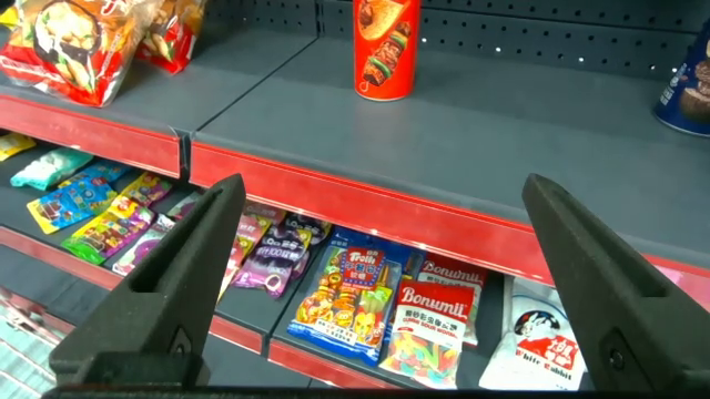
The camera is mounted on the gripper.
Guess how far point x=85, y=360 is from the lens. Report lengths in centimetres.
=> 6 centimetres
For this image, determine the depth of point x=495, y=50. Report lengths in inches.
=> 19 inches
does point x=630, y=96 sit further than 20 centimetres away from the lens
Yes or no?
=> yes
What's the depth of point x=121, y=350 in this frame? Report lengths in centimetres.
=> 7 centimetres
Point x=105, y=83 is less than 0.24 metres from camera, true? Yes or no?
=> no
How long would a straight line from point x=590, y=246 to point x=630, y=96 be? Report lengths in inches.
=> 16 inches
